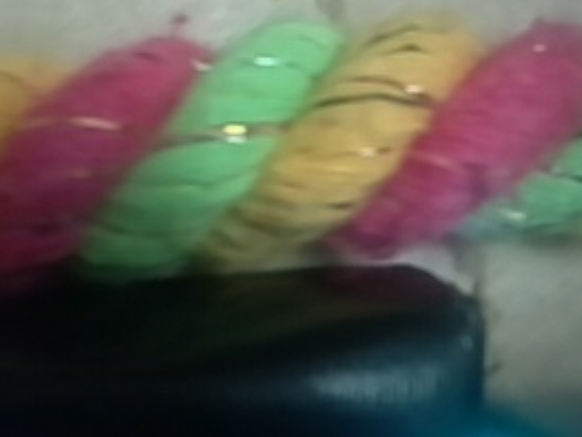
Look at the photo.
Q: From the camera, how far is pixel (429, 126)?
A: 5 centimetres
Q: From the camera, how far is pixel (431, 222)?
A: 5 centimetres
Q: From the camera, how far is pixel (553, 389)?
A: 7 centimetres
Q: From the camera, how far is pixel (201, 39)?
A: 6 centimetres
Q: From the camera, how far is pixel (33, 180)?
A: 5 centimetres
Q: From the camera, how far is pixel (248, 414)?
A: 5 centimetres
